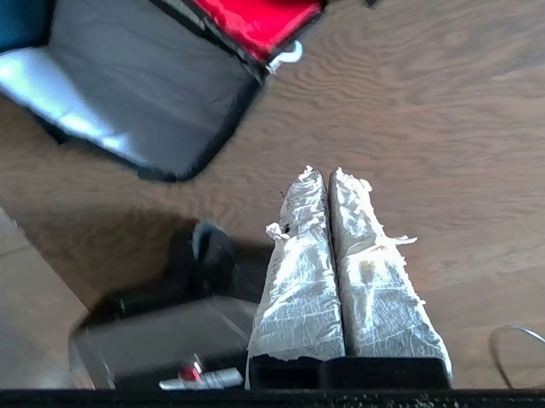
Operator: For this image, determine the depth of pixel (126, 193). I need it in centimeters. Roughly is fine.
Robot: approximately 68 centimeters
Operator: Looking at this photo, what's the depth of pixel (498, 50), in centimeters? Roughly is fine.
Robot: approximately 49 centimeters
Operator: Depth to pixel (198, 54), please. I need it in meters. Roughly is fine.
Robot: approximately 0.54 meters
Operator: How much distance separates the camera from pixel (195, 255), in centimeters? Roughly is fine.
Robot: approximately 61 centimeters
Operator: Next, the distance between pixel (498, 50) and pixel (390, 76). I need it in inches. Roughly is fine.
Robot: approximately 6 inches
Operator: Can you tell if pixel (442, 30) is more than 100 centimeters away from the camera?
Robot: nope
